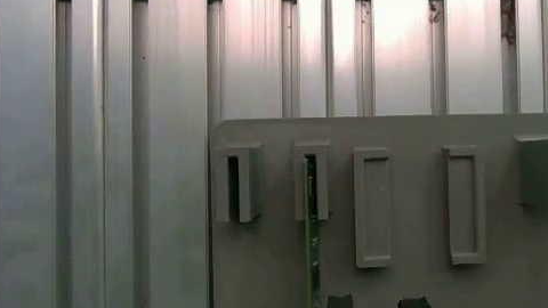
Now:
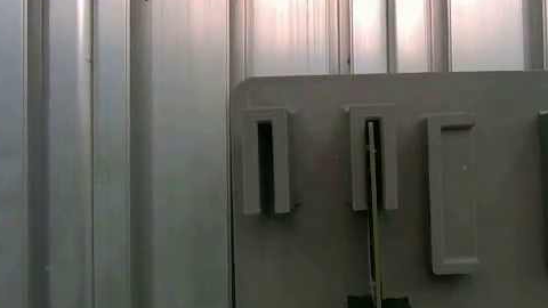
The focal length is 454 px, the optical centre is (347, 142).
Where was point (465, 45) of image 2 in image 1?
[385, 91]
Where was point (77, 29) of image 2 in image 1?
[92, 82]
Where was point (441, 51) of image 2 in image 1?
[367, 95]
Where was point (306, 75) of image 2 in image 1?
[264, 118]
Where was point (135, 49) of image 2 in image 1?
[136, 97]
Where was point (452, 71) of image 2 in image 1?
[375, 113]
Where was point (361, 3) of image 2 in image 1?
[307, 62]
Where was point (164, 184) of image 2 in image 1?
[158, 199]
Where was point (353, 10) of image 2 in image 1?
[301, 68]
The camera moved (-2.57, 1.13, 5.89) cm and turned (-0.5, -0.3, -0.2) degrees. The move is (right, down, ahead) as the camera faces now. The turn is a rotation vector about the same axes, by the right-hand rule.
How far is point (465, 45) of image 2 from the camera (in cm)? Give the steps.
Match in image 1: (385, 91)
Lens distortion: small
With the camera's turn undone = (385, 91) rotated by (0.5, 0.3, 0.2) degrees = (388, 87)
Shift in x = 388 - 465 = -77 px
Pixels from centre = 388 - 347 = 41 px
Depth = (focal length * move right - pixels from centre * move ahead) / shift = (454 * (-2.57) - 41 * 5.89) / (-77) = (-1166.78 - 241.49) / (-77) = -1408.27 / (-77) = 18.3 cm
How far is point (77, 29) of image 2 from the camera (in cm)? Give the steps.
Match in image 1: (92, 82)
Lens distortion: small
With the camera's turn undone = (92, 82) rotated by (0.5, 0.3, 0.2) degrees = (95, 77)
Shift in y = 77 - 29 = 48 px
Pixels from centre = 77 - 142 = -65 px
Depth = (focal length * move down - pixels from centre * move ahead) / shift = (454 * 1.13 - (-65) * 5.89) / 48 = (513.02 - (-382.85)) / 48 = 895.87 / 48 = 18.7 cm
